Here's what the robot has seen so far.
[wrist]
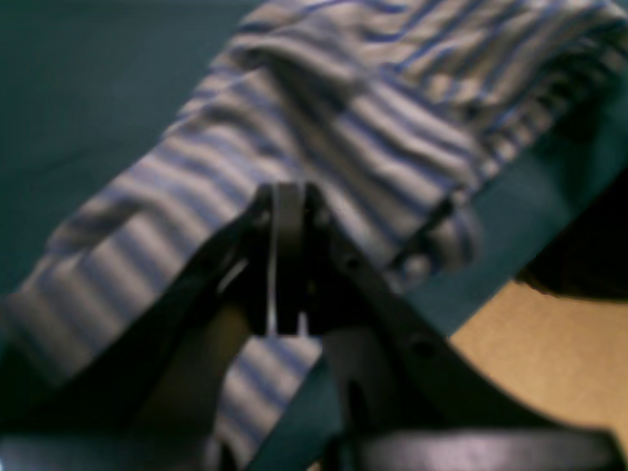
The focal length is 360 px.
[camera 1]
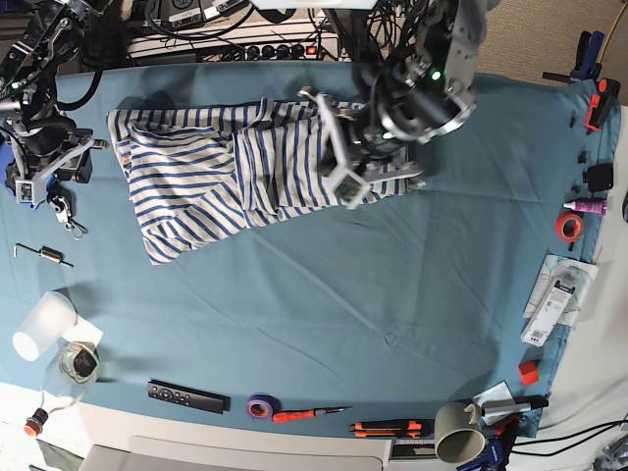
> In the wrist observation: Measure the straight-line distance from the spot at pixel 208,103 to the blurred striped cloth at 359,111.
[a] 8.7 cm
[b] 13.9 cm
[a] 8.7 cm
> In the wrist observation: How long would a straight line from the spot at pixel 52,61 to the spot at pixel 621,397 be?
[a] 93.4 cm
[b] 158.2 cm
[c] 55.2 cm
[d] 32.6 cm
[b] 158.2 cm
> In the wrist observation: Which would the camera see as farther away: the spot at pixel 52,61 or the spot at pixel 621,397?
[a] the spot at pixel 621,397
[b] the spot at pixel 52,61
[a] the spot at pixel 621,397
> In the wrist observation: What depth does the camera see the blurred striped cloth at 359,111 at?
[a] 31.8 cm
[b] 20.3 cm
[b] 20.3 cm
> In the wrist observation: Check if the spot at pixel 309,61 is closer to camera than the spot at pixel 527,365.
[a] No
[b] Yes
[b] Yes
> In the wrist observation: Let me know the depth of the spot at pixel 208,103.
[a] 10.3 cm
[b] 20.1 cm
[b] 20.1 cm
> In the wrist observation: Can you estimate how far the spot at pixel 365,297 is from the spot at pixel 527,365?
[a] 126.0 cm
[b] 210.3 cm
[a] 126.0 cm
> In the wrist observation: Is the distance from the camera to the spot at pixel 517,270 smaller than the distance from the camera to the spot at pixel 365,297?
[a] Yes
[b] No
[b] No
